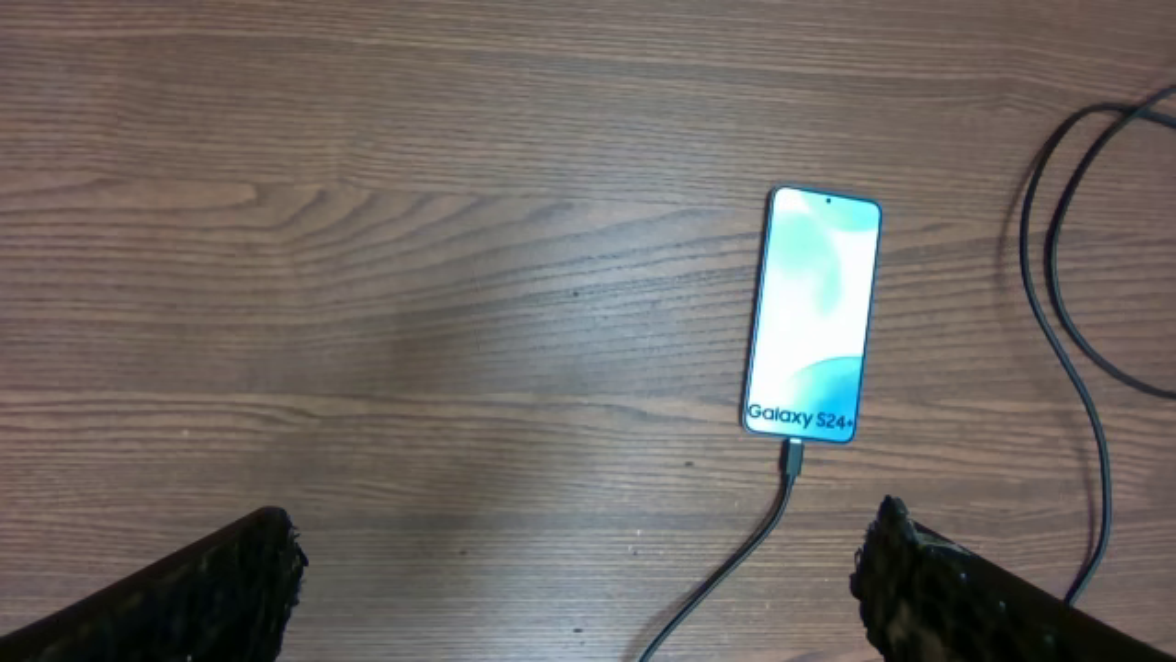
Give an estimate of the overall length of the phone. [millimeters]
157 millimetres.
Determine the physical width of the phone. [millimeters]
75 millimetres.
